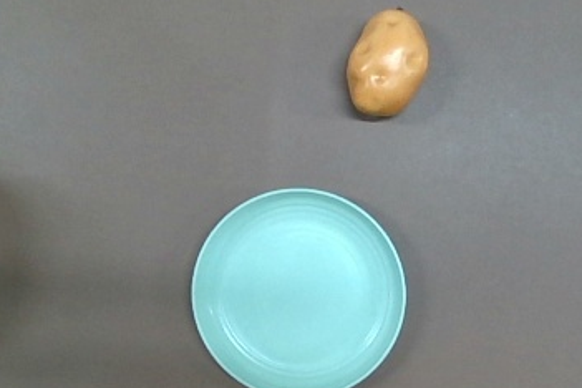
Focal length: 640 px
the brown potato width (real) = 6.6 cm
